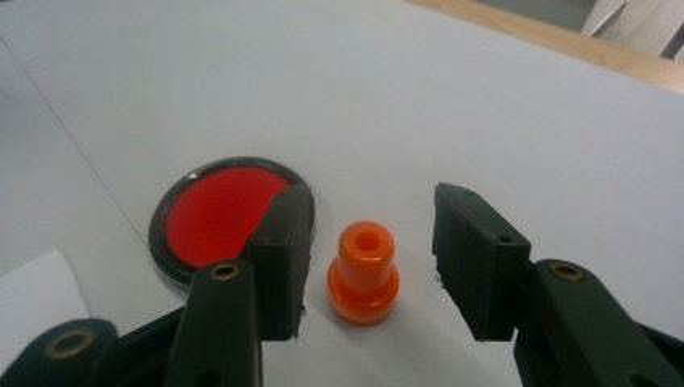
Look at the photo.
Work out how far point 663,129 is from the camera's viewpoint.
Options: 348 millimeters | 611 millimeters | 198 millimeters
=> 198 millimeters
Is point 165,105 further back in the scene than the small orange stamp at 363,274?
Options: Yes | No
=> Yes
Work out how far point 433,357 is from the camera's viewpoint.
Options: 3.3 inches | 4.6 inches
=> 4.6 inches
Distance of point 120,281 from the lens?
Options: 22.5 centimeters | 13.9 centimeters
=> 13.9 centimeters
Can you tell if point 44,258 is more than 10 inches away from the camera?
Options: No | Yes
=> No
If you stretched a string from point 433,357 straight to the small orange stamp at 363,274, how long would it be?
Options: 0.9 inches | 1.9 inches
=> 1.9 inches
